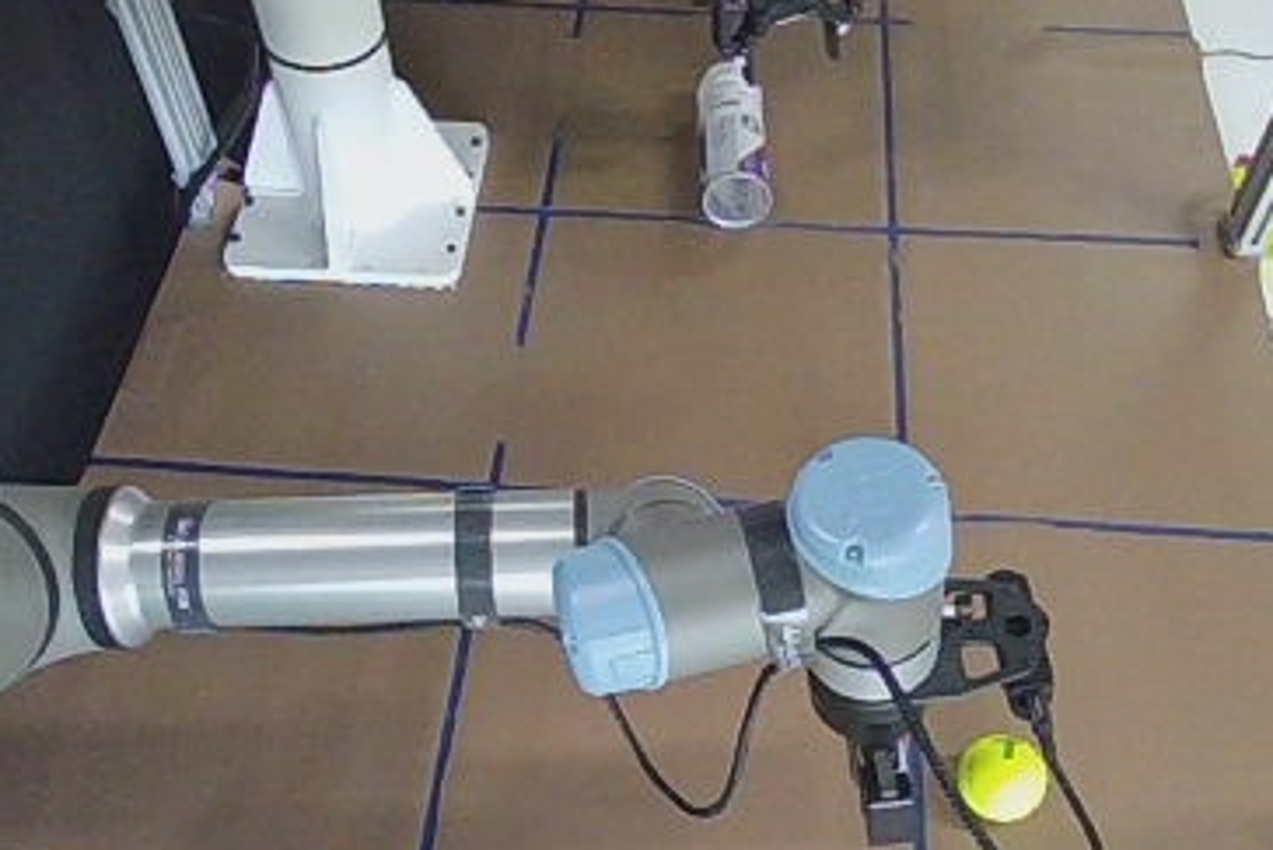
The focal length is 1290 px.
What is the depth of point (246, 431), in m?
1.295
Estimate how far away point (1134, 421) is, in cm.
130.3
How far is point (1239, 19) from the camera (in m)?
1.874
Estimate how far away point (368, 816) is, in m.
1.059
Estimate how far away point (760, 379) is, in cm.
133.6
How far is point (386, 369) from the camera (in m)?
1.341
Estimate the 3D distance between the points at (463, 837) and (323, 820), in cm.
11.7
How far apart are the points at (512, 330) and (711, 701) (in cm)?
48.5
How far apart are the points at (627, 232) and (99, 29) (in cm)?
59.3
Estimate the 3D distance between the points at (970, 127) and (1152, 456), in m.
0.524
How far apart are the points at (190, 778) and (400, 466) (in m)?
0.356
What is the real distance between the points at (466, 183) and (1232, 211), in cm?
85.7
